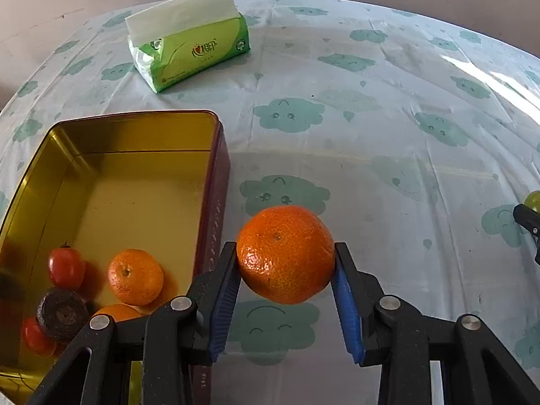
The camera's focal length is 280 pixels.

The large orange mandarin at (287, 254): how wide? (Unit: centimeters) Best guess: 3.7 centimetres.
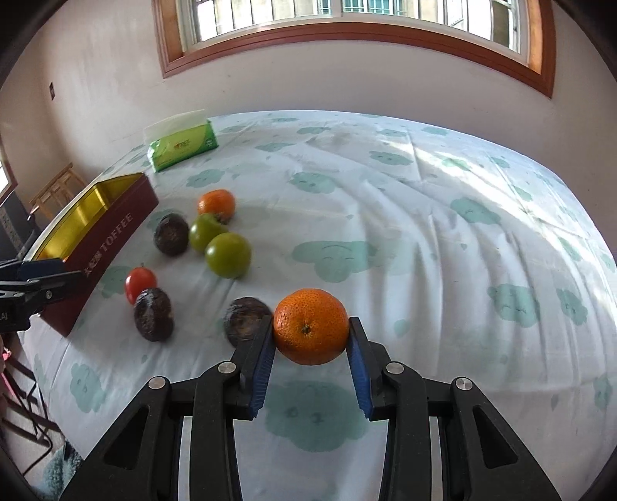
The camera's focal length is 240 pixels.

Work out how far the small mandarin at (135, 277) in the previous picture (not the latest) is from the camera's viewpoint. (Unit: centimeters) Looks like 14.6 centimetres.
